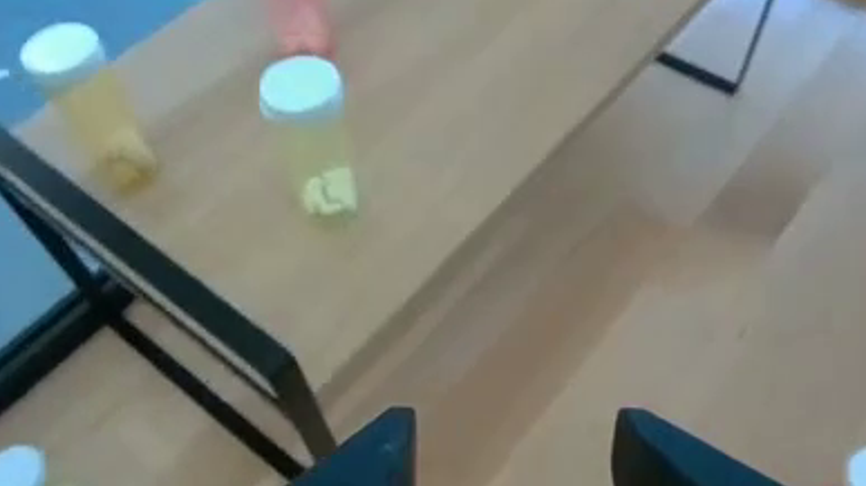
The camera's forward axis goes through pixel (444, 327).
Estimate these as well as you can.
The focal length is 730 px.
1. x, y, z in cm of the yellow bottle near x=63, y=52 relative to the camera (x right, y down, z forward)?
(-13.2, -9.5, 24.8)
